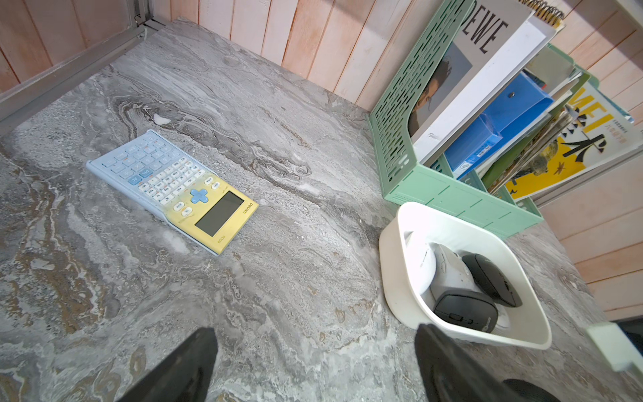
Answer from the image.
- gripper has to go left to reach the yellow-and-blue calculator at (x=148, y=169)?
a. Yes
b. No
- a.
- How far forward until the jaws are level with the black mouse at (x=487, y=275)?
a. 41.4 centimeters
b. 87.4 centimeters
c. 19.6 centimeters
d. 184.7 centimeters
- c.
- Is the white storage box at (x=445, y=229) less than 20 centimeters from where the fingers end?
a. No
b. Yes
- a.
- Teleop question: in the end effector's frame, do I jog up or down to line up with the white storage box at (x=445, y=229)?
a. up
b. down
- b.
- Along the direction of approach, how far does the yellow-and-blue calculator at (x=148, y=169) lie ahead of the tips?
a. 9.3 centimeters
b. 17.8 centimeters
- b.
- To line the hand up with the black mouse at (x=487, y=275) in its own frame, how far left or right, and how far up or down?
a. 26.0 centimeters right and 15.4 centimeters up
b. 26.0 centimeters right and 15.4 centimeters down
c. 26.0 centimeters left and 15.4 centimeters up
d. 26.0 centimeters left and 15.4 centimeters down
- b.
